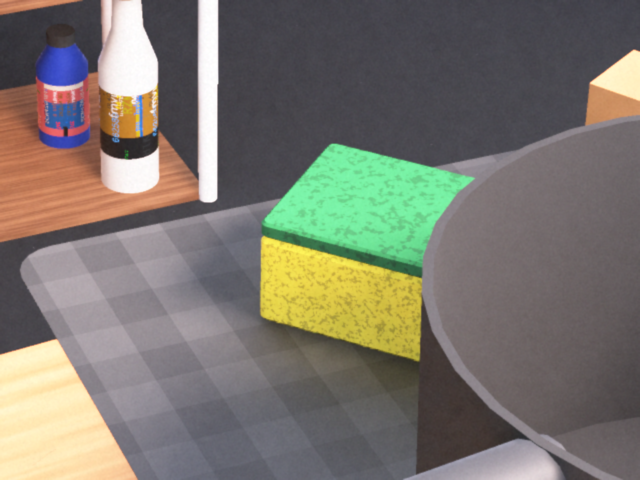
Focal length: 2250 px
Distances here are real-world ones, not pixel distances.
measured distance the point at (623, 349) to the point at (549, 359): 2.8 centimetres.
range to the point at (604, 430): 72.5 centimetres.
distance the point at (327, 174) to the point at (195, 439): 11.5 centimetres.
